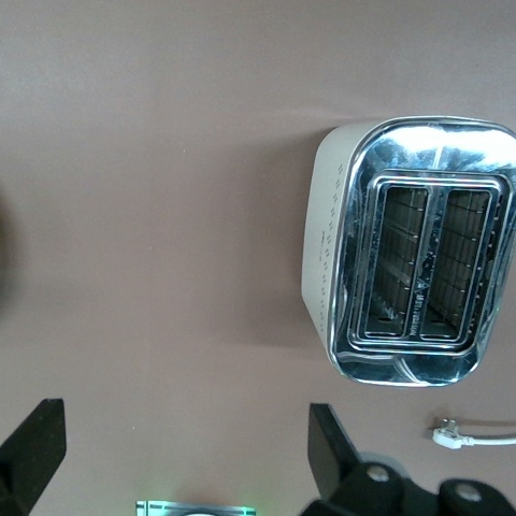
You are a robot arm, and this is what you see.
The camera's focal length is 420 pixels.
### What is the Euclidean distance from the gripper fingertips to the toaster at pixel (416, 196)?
29.4 cm.

